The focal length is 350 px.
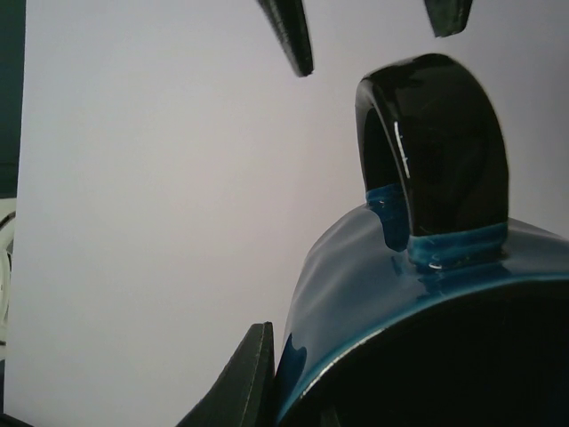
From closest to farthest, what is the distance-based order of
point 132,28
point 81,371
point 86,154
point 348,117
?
point 348,117, point 132,28, point 86,154, point 81,371

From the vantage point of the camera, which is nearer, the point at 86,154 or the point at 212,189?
the point at 212,189

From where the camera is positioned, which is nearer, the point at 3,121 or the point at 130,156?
the point at 130,156

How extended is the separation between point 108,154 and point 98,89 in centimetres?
10.5

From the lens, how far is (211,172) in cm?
53.4

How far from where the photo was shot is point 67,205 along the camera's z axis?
60.4 centimetres

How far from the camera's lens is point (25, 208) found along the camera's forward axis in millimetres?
627

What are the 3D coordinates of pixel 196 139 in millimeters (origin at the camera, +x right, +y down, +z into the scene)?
(-141, -118, 533)

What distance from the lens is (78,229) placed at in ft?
1.987

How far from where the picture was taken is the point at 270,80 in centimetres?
49.5

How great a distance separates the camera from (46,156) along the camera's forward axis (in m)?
0.601

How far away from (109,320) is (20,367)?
0.250 metres

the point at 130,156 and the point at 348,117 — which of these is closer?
the point at 348,117

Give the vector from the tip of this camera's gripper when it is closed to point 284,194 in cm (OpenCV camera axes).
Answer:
(-0.7, -6.7, 41.8)

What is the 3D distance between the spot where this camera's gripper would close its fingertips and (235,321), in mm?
493

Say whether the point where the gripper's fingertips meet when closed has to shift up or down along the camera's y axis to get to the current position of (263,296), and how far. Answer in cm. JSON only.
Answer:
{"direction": "down", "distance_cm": 9.0}

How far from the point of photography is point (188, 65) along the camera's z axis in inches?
20.45

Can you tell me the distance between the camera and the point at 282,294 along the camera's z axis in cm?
53.7

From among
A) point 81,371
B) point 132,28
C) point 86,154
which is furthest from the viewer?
point 81,371

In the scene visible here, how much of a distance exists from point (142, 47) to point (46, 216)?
0.344 meters

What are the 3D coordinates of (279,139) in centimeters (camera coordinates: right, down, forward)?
(-1.2, -11.2, 50.4)

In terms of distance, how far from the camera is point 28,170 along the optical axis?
615mm

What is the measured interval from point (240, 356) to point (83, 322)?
2.260 feet

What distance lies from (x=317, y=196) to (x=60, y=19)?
509 mm

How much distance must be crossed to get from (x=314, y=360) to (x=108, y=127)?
23.81 inches

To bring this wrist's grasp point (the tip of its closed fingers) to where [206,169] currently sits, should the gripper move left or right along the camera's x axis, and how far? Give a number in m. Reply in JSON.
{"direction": "left", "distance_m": 0.126}

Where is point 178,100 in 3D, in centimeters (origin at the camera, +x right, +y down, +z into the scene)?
(-16.8, -17.8, 53.1)
